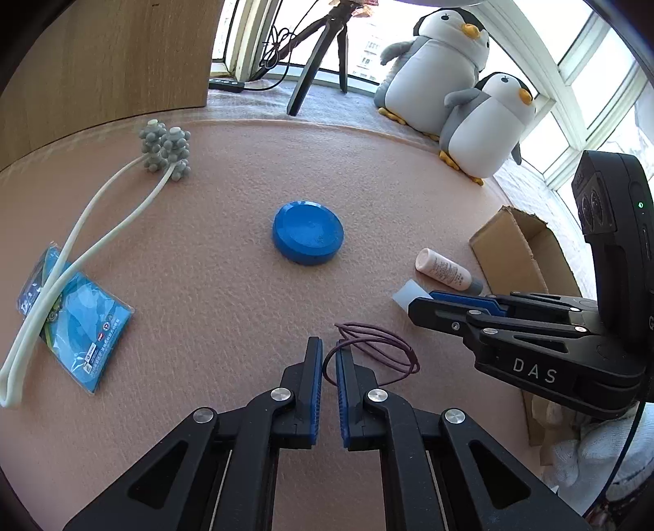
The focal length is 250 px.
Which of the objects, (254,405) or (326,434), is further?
(326,434)

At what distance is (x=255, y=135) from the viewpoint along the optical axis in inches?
8.86

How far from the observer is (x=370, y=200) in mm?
228

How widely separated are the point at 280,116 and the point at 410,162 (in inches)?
7.10

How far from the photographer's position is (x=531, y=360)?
70 mm

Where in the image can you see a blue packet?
(78, 319)

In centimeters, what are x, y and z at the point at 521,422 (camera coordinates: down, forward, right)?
(14.5, 16.5, 19.4)

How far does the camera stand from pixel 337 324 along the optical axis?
15.6 centimetres

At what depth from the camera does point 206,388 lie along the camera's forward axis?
11.3 centimetres

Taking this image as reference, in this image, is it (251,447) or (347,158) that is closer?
(251,447)

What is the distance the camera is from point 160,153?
14.6 cm

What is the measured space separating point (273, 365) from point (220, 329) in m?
0.04

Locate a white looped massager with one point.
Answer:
(105, 240)

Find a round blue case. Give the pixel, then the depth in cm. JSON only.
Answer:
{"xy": [309, 233], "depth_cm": 16.7}

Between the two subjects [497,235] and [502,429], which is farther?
[497,235]

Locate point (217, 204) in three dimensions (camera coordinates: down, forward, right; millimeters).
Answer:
(-56, 170, -83)

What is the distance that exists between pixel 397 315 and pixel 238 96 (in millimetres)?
345

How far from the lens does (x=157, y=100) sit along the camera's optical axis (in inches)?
7.60

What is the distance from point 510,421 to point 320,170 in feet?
1.00

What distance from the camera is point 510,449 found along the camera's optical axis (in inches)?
5.78

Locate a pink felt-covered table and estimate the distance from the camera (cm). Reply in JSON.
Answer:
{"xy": [204, 286], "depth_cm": 13.9}

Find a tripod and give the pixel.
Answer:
(319, 53)
